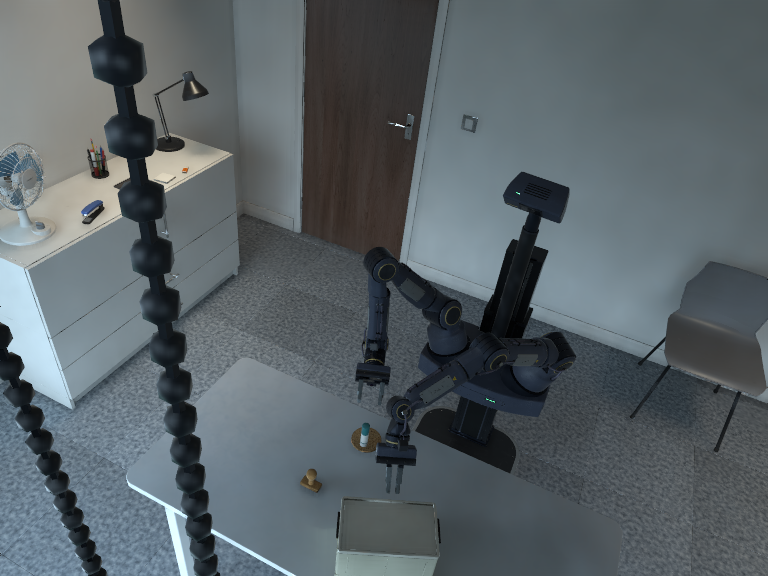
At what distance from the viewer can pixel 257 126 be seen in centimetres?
383.3

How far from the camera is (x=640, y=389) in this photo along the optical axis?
128.97 inches

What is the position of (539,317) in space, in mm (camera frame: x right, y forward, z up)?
(997, 3657, -189)

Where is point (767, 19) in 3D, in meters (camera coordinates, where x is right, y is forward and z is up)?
(1.611, 2.397, 1.128)

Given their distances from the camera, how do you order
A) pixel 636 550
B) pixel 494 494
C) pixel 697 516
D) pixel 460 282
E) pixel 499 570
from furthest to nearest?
1. pixel 460 282
2. pixel 697 516
3. pixel 636 550
4. pixel 494 494
5. pixel 499 570

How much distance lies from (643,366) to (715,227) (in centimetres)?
94.4

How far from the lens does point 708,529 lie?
261.1 centimetres

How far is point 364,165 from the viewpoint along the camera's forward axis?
3.63 meters

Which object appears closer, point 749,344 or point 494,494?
point 494,494

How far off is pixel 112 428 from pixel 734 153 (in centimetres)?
322.1

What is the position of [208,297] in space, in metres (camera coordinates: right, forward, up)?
(-1.077, 3.501, -0.058)

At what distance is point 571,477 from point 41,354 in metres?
2.53

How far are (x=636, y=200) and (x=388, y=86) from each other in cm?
150.7

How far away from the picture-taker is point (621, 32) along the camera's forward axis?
8.685ft

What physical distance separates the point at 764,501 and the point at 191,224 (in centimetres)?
320.1

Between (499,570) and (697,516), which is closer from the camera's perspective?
(499,570)

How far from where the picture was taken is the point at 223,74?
140.58 inches

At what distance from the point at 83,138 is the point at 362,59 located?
60.61 inches

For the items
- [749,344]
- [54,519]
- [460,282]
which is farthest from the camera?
[460,282]

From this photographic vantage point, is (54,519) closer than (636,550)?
Yes

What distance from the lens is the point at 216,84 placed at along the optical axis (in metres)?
3.54

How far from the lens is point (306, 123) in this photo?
143.92 inches

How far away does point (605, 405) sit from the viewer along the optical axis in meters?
3.15
